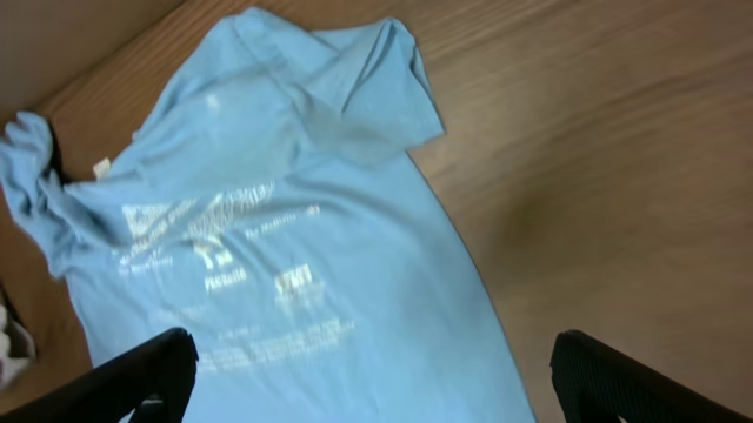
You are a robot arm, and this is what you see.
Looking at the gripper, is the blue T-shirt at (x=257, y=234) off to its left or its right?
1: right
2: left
2

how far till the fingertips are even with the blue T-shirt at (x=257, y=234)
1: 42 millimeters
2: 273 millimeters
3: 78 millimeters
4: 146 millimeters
2

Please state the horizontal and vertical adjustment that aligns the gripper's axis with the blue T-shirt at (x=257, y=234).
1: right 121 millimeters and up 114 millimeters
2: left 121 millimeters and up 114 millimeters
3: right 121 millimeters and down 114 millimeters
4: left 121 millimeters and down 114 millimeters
4

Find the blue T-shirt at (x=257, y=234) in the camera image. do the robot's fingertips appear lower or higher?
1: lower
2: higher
1

